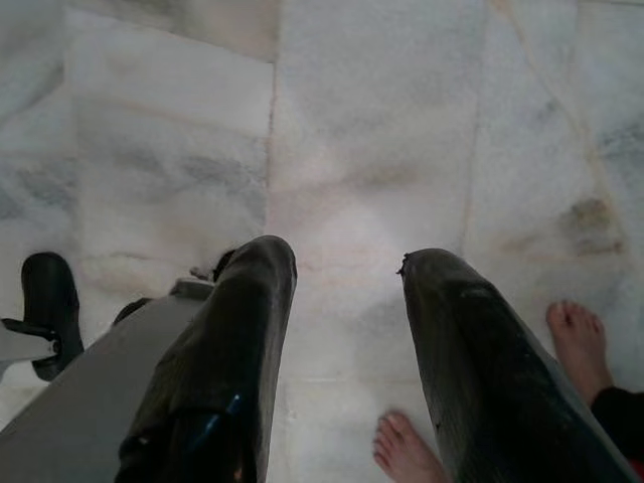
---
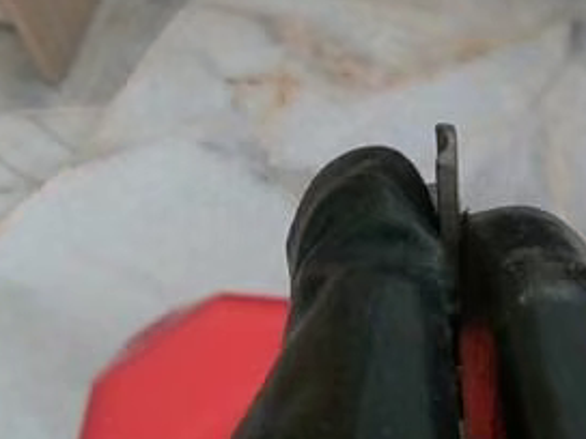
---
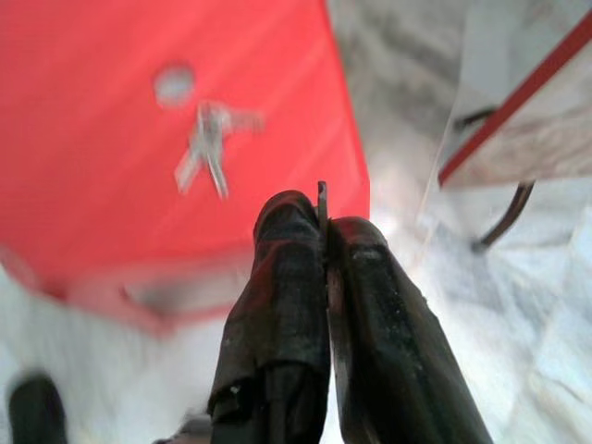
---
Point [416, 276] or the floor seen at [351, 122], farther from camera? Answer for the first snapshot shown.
The more distant is the floor seen at [351, 122].
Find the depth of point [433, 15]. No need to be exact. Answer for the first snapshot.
About 25 inches from the camera.
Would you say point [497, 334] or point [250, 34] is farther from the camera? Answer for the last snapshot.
Point [497, 334], by depth.
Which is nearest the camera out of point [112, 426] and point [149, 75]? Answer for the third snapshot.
Point [149, 75], it seems.
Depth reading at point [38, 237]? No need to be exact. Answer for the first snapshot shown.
The depth is 25 inches.
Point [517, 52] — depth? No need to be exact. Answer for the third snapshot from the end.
Around 26 inches.
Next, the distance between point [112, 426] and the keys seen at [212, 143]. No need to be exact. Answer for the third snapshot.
Best guess: 22 inches.
